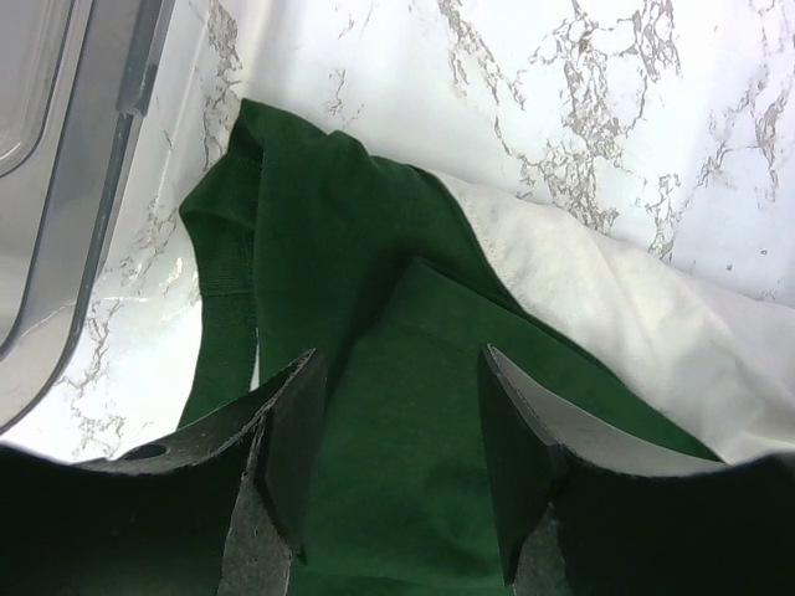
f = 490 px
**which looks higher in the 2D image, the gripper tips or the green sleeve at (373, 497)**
the gripper tips

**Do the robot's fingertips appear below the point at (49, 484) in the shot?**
no

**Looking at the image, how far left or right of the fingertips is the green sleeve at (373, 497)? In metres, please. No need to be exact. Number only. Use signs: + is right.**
-0.01

